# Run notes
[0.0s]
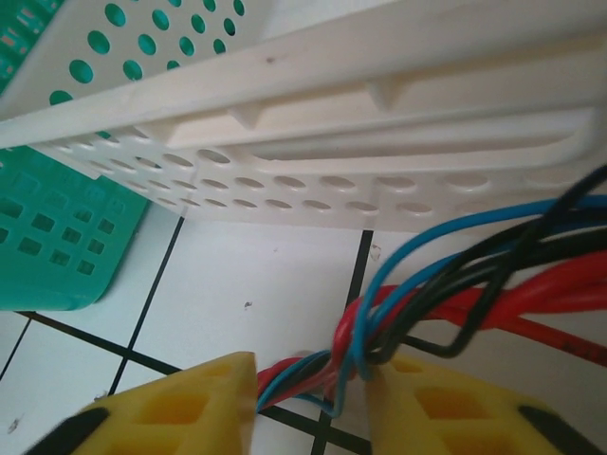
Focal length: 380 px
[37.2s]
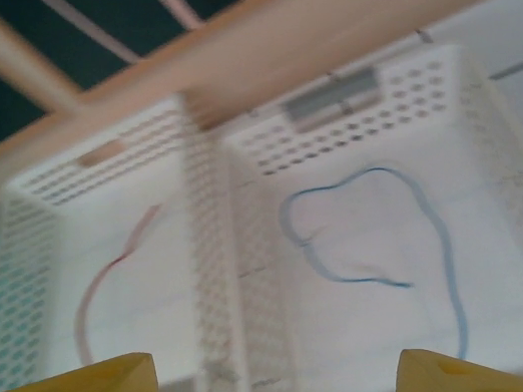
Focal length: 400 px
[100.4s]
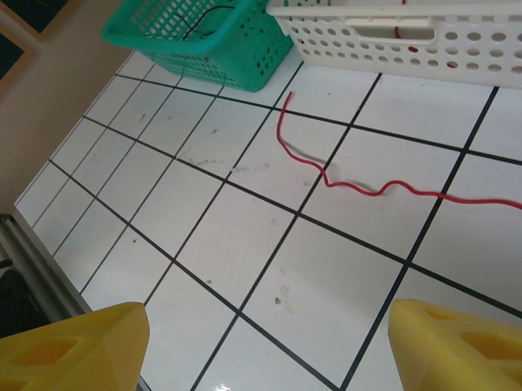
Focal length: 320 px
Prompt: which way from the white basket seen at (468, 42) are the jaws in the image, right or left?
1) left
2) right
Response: 1)

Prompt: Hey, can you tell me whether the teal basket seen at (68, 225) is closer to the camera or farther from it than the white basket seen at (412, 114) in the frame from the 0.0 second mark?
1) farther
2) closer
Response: 1)

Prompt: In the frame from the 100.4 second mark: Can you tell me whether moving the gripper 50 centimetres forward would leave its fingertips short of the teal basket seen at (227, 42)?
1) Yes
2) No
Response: 2)

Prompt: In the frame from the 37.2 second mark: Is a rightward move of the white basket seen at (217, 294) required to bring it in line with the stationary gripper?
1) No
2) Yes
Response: 2)

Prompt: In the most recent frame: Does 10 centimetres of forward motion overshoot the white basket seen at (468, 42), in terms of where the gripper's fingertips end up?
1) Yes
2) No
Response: 2)

